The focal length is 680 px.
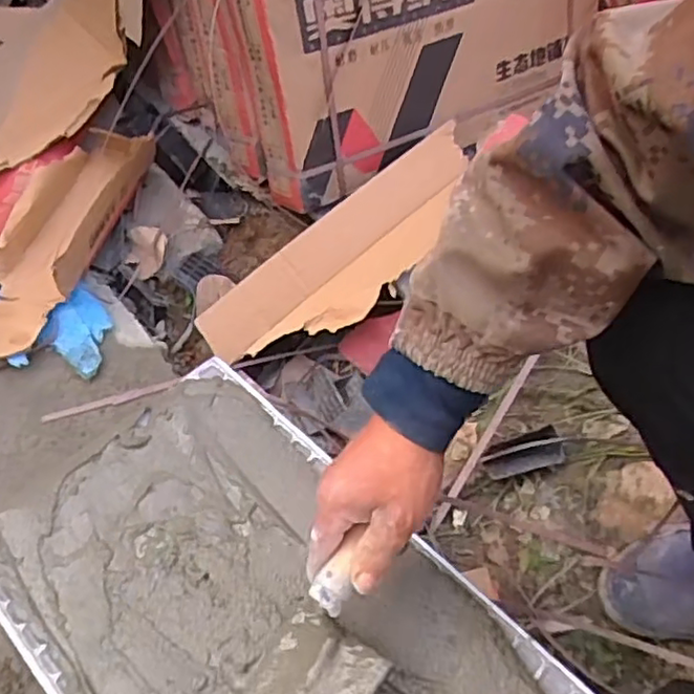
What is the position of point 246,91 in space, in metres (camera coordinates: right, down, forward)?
(-0.137, -0.344, 0.908)

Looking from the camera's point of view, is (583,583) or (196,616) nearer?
(196,616)

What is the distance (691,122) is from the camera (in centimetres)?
31.4

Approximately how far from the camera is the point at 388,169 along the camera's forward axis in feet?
3.018

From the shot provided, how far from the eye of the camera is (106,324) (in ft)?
2.820

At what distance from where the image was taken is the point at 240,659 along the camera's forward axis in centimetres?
52.1

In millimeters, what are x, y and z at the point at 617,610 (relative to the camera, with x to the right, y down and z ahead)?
(271, 266, 708)

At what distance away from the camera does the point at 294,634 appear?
510 millimetres

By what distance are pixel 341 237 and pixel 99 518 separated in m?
0.492

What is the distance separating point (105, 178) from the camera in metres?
0.977

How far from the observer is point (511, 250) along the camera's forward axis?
41.1 centimetres

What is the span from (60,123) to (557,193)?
83.6cm

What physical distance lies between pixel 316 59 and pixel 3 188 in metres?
0.482

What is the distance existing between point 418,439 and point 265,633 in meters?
0.217

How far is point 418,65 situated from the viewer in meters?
0.960

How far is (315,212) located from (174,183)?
25.6 cm

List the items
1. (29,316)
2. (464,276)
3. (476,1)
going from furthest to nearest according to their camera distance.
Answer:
(476,1)
(29,316)
(464,276)

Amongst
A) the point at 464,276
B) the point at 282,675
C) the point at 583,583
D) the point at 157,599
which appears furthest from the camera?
the point at 583,583

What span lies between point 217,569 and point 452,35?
0.787m

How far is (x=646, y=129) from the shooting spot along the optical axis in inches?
13.85

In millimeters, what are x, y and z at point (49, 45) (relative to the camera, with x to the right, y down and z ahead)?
(-482, -487, 1065)

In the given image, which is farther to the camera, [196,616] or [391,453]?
[196,616]

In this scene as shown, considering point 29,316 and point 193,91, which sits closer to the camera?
point 29,316
